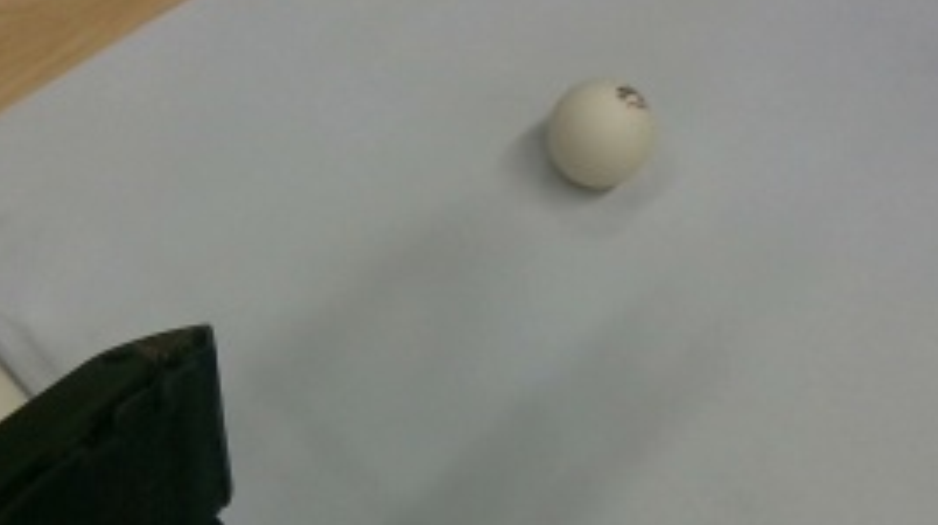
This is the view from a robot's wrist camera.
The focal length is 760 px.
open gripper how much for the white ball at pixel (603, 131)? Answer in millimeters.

38

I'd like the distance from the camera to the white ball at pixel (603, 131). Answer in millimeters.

271

